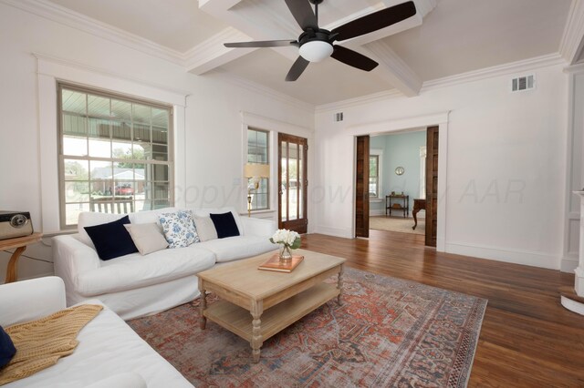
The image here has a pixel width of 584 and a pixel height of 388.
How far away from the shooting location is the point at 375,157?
9.59 meters

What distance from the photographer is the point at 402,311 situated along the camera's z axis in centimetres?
256

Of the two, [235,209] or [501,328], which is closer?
[501,328]

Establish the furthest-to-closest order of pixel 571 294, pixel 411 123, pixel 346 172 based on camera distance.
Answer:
1. pixel 346 172
2. pixel 411 123
3. pixel 571 294

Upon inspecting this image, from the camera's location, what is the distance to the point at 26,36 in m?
2.76

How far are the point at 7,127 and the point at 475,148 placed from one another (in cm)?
608

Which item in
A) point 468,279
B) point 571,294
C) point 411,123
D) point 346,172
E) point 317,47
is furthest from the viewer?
point 346,172

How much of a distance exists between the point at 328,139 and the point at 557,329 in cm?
490

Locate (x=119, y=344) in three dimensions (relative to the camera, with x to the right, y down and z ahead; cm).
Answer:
(-82, 72, 131)

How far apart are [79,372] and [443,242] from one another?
16.6 ft

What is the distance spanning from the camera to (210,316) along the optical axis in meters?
2.13

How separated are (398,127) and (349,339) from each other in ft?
13.9

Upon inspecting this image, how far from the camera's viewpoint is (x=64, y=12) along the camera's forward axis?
2912mm

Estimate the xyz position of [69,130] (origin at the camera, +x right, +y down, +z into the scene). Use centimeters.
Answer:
(-253, -72, 311)

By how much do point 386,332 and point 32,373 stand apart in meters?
2.16

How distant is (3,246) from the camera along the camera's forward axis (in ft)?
7.21

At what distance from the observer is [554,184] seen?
3.89 meters

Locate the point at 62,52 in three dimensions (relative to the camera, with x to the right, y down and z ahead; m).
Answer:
(-2.48, -1.54, 2.96)

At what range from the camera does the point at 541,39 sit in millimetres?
3430

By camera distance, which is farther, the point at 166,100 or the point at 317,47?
the point at 166,100

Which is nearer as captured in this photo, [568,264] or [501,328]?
[501,328]

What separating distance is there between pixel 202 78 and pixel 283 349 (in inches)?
154

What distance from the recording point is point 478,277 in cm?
353
